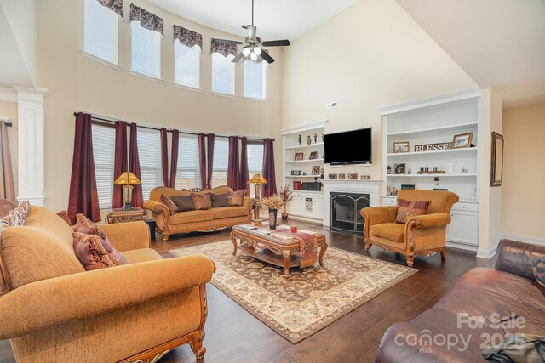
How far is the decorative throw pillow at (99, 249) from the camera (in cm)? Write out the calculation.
Edge pixels: (76, 257), (124, 257)
Real span ≈ 29.4 cm
Span in pixels = 124 - 76 = 48 px
Focal length ≈ 240 px
Depth = focal length × real span / span in pixels = 240 × 29.4 / 48 = 147.0 cm
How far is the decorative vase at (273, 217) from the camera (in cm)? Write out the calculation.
Edge pixels: (273, 208), (273, 229)
Real span ≈ 31.4 cm
Span in pixels = 229 - 208 = 21 px
Depth = focal length × real span / span in pixels = 240 × 31.4 / 21 = 358.9 cm
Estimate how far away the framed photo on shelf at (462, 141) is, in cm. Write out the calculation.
Edge pixels: (451, 142), (472, 140)
Real span ≈ 36.6 cm
Span in pixels = √((472 - 451)² + (142 - 140)²) = 21 px
Depth = focal length × real span / span in pixels = 240 × 36.6 / 21 = 418.3 cm
